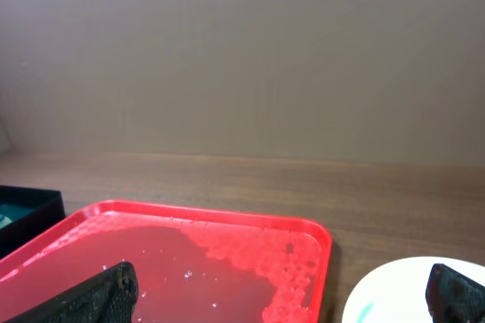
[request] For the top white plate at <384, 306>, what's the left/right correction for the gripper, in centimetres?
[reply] Right 9.9 cm.
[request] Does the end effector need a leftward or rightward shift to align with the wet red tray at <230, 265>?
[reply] Left.
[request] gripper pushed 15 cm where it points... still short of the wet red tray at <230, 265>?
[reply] Yes.
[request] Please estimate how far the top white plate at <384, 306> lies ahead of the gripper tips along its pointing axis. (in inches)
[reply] 5.4 in.
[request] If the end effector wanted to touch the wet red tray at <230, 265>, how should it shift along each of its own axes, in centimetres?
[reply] Left 6.3 cm; down 18.8 cm; forward 20.8 cm.
